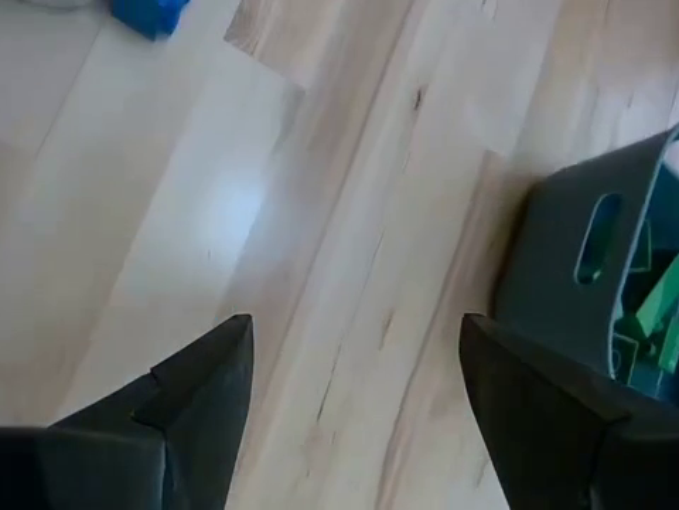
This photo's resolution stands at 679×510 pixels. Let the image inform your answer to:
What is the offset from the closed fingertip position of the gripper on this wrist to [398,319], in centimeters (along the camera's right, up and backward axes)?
(2.6, -1.4, -12.4)

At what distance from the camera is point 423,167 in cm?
24.3

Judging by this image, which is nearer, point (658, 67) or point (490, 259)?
point (490, 259)

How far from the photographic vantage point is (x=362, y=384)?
0.223 metres

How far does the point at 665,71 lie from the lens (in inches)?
13.62

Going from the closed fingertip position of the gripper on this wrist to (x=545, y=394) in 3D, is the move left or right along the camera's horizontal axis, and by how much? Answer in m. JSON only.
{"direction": "right", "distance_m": 0.029}

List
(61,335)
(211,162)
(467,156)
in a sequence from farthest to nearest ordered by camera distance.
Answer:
(467,156)
(211,162)
(61,335)

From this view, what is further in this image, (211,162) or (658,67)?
(658,67)

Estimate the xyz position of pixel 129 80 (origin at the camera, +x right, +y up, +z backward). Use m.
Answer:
(-0.083, 0.069, -0.175)

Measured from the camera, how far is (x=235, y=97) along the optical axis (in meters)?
0.195

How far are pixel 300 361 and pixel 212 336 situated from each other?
12.3 cm

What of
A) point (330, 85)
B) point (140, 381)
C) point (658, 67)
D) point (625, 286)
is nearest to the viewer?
point (140, 381)

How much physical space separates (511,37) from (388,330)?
0.187m

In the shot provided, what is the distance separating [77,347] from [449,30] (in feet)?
0.783

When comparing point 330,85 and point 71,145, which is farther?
point 330,85

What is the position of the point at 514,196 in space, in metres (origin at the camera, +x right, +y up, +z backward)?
(0.101, 0.034, -0.273)

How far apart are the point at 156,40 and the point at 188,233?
0.079 metres

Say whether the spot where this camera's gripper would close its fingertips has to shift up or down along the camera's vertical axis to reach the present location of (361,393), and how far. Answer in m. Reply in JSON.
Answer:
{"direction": "down", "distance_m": 0.048}

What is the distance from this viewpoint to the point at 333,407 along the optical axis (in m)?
0.215

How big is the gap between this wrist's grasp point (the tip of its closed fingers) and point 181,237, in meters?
0.104

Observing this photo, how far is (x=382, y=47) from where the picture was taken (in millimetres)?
232

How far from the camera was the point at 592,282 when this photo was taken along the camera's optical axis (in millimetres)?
219

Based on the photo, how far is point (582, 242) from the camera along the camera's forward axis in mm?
230

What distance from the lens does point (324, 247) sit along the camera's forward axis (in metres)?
0.215

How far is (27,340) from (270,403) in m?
0.099

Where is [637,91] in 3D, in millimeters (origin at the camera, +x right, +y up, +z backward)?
(207, 114, -330)

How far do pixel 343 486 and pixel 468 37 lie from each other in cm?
24.5
